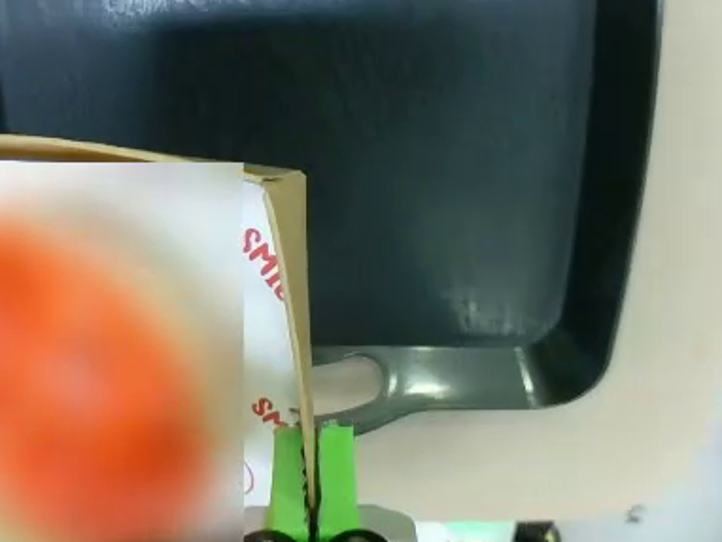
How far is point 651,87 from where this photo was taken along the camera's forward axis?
23.8cm

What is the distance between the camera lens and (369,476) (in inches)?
14.46

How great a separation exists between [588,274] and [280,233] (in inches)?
8.04

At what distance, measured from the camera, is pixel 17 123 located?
27.1 centimetres

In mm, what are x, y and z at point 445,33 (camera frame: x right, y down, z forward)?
(34, -93, 257)

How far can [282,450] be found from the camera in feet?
0.41

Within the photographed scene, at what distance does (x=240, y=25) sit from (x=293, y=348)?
0.557 feet

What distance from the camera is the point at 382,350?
323mm

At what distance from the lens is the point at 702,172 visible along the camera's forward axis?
0.28 m

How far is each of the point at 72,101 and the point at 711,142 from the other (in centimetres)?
28.0

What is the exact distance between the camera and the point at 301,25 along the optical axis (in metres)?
0.26

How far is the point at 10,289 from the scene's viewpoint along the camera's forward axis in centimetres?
12.1

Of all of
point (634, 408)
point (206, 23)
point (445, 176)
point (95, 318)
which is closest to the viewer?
point (95, 318)

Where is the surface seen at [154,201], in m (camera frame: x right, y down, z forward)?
(-0.037, -0.013, 0.119)

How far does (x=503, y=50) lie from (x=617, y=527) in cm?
167.3

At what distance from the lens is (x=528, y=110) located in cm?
27.1

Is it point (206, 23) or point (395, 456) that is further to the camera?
point (395, 456)

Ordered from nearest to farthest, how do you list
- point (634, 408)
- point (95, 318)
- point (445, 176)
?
point (95, 318), point (445, 176), point (634, 408)

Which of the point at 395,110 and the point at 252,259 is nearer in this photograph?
the point at 252,259

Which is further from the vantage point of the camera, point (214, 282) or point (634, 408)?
point (634, 408)

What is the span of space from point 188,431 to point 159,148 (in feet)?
0.62

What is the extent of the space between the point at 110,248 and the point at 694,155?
10.16 inches

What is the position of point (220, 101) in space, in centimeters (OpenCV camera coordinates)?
(-5.7, -7.0, 26.9)
